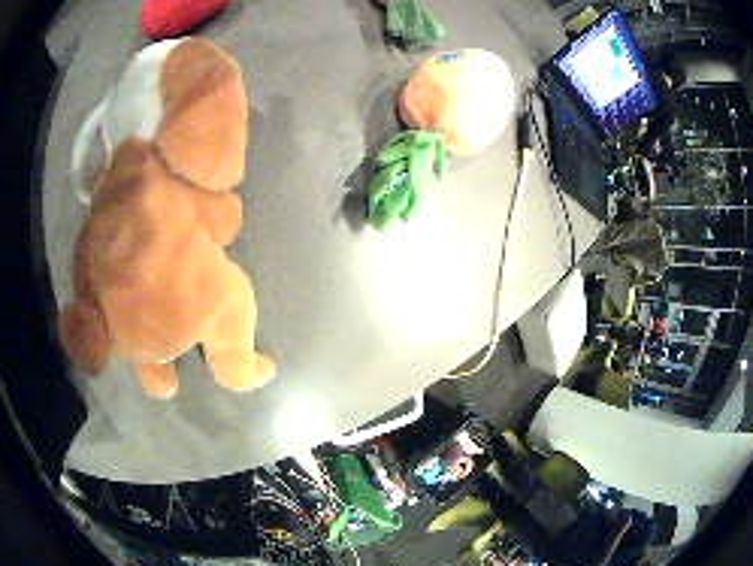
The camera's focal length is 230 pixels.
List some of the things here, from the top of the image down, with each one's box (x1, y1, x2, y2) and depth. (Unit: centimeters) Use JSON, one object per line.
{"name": "plush vegetable with leaves", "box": [369, 48, 517, 227], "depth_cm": 12.6}
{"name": "green plastic object", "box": [369, 130, 448, 227], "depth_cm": 13.7}

